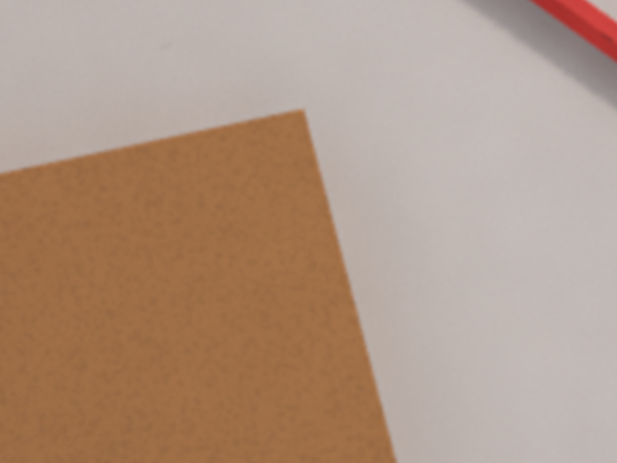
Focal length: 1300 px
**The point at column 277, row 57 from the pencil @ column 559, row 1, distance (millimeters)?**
66 mm.

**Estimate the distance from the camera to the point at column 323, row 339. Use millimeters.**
259 mm.

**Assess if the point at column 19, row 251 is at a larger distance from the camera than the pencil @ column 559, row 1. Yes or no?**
No.

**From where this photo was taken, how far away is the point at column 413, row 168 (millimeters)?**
290 mm.

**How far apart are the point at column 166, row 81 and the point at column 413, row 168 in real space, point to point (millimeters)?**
57 mm.

